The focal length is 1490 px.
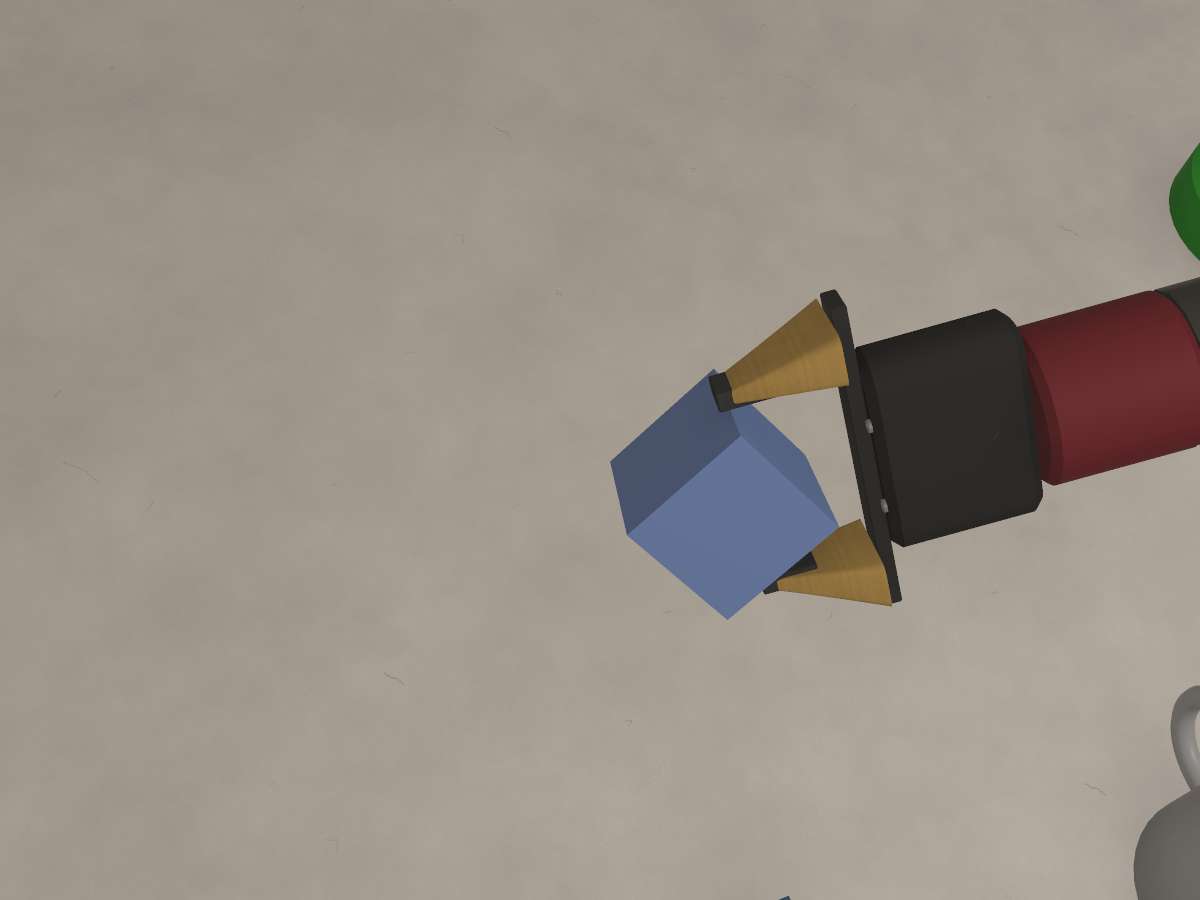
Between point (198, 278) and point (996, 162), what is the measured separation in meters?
0.434

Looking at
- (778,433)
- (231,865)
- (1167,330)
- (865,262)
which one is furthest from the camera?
(865,262)

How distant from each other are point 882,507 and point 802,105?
1.176 ft

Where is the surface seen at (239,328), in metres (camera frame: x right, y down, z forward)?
(-0.173, -0.058, 0.715)

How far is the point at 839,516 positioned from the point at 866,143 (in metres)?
0.234

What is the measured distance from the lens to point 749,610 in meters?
0.676

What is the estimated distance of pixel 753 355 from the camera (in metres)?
0.524

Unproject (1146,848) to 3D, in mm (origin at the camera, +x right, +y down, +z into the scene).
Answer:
(232, 169, 632)

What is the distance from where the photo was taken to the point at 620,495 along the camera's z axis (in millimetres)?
538

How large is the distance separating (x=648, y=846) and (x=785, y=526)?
6.90 inches

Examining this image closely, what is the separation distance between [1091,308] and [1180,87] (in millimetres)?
411

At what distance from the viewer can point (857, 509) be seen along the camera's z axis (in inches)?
27.88

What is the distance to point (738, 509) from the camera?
0.515m

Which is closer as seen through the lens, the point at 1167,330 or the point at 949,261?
the point at 1167,330

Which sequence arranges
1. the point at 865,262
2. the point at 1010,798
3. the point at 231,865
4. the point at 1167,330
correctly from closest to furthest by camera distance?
1. the point at 1167,330
2. the point at 231,865
3. the point at 1010,798
4. the point at 865,262

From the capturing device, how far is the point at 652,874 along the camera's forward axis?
613 mm

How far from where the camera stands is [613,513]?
27.22 inches

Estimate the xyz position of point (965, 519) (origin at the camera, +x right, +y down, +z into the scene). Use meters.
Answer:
(0.133, 0.025, 0.542)

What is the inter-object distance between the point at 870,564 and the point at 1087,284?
0.320m

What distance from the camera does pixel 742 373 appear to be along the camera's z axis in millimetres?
519

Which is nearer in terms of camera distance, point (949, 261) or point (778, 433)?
point (778, 433)

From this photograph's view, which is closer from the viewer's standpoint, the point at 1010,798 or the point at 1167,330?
the point at 1167,330

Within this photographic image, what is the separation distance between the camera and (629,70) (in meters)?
0.825
